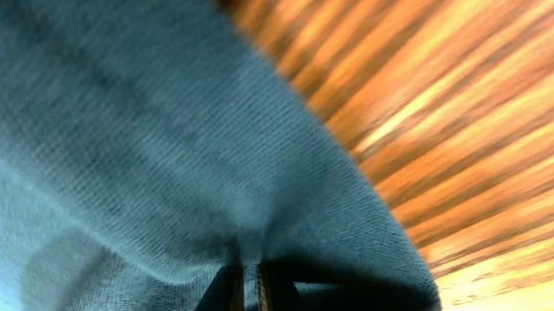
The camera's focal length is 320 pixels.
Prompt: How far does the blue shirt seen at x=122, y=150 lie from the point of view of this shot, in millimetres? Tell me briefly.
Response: 69 mm or so.

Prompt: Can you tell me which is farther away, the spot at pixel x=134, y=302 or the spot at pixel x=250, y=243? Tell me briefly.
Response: Probably the spot at pixel x=134, y=302.

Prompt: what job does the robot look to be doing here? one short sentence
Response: It seems to be handling or folding a piece of cloth on a wooden surface.

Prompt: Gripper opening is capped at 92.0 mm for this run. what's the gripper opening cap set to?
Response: 92.0 mm

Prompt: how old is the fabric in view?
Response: can't tell from the photo

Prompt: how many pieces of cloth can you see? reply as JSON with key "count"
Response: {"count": 1}

